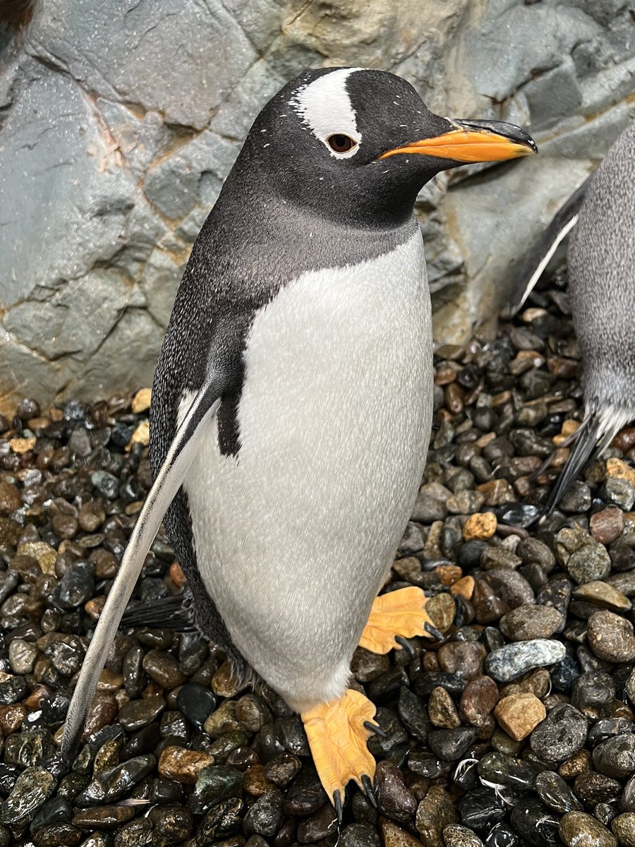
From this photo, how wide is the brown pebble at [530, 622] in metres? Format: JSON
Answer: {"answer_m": 0.035}
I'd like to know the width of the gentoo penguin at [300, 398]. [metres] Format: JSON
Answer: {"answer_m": 0.233}
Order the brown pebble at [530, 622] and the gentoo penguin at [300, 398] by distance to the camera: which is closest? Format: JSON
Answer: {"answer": "gentoo penguin"}
